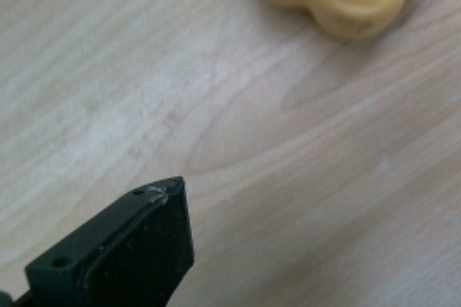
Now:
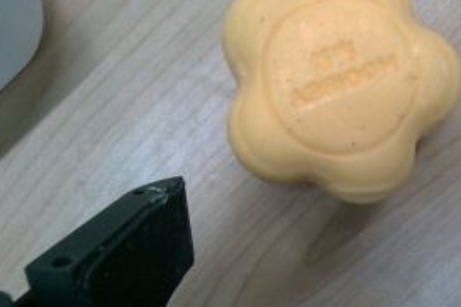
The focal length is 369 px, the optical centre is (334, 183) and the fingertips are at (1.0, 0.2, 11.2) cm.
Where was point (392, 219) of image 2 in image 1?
[376, 80]
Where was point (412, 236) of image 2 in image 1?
[392, 101]
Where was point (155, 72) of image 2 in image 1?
out of view
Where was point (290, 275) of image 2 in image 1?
[265, 117]
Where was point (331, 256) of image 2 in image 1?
[309, 105]
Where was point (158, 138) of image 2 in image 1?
out of view
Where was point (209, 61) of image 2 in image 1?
out of view
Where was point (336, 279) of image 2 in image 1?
[311, 128]
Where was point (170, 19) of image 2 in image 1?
out of view
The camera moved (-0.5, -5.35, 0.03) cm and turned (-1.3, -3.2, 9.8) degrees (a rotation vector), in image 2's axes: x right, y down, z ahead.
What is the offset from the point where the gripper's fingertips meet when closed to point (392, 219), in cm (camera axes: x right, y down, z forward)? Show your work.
In image 1: (376, 80)
Lens distortion: small
With the camera's turn undone = (376, 80) rotated by (1.3, 3.2, -9.8) degrees = (378, 63)
Parallax in y = 63 - 219 = -156 px
Pixels from centre = 63 - 183 = -120 px
Depth = (focal length · move down - pixels from centre · move ahead) / parallax = (369 · (-5.35) - (-120) · 0.03) / (-156) = (-1974.15 - (-3.6)) / (-156) = -1970.55 / (-156) = 12.6 cm
Right of the camera = (x - centre x) · depth / focal length = (392 - 334) · 12.6 / 369 = 2.0 cm
Down from the camera = (y - centre y) · depth / focal length = (219 - 183) · 12.6 / 369 = 1.2 cm
From the fingertips = (right, down, depth) - fingertips = (2.0, 1.2, 12.6) - (1.0, 0.2, 11.2) = (1.0, 1.0, 1.4) cm
Between the fingers? maybe
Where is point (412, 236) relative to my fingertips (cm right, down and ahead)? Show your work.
In image 1: (392, 101)
Lens distortion: small
With the camera's turn undone = (392, 101) rotated by (1.3, 3.2, -9.8) degrees = (398, 81)
Parallax in y = 81 - 236 = -155 px
Pixels from centre = 81 - 183 = -102 px
Depth = (focal length · move down - pixels from centre · move ahead) / parallax = (369 · (-5.35) - (-102) · 0.03) / (-155) = (-1974.15 - (-3.06)) / (-155) = -1971.09 / (-155) = 12.7 cm
Right of the camera = (x - centre x) · depth / focal length = (412 - 334) · 12.7 / 369 = 2.7 cm
Down from the camera = (y - centre y) · depth / focal length = (236 - 183) · 12.7 / 369 = 1.8 cm
From the fingertips = (right, down, depth) - fingertips = (2.7, 1.8, 12.7) - (1.0, 0.2, 11.2) = (1.7, 1.6, 1.5) cm
Between the fingers? no
